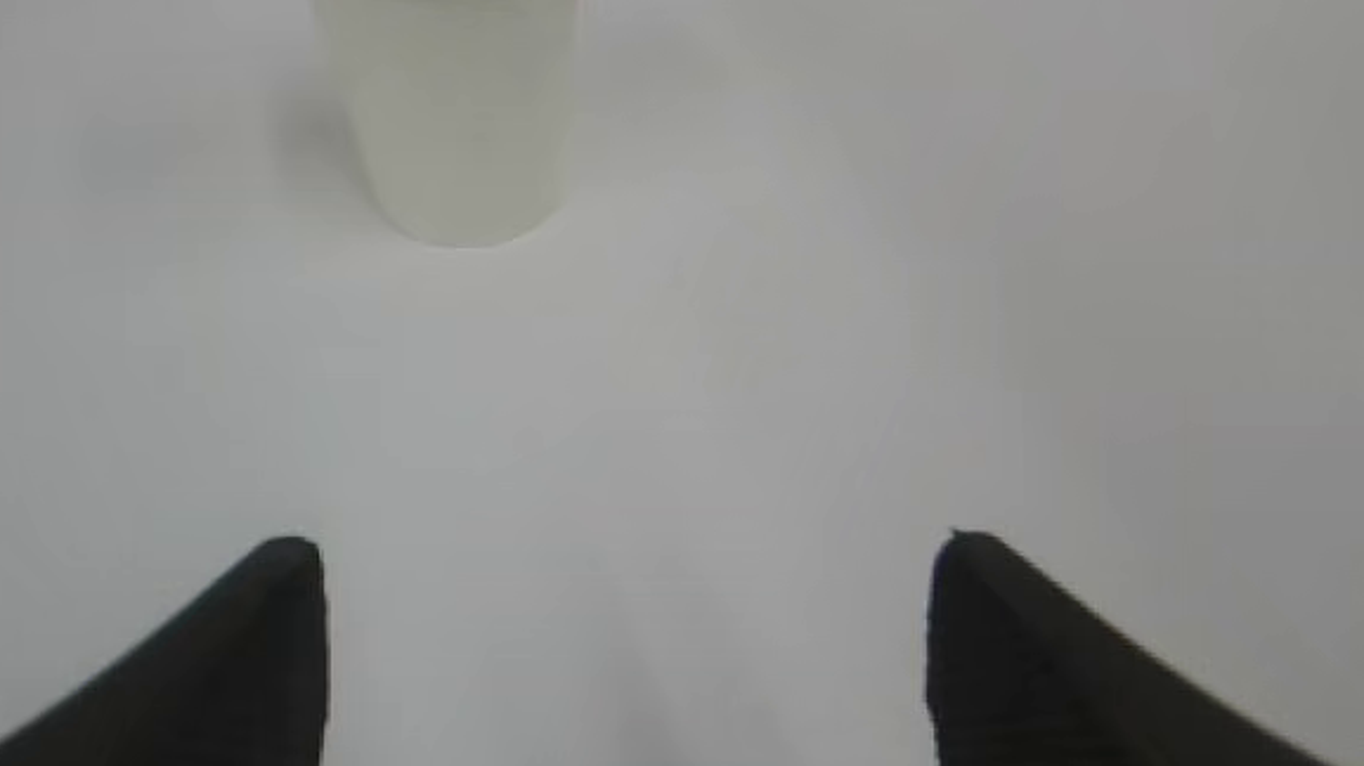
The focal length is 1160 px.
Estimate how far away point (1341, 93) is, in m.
0.365
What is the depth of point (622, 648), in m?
0.226
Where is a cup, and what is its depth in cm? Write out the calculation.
Location: (455, 46)
Edge pixels: (316, 17), (572, 41)
Span in pixels = √((572 − 316)² + (41 − 17)²) = 257 px
Real span ≈ 6.1 cm
Depth = focal length × real span / span in pixels = 1160 × 6.1 / 257 = 27.5 cm
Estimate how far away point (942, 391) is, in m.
0.275
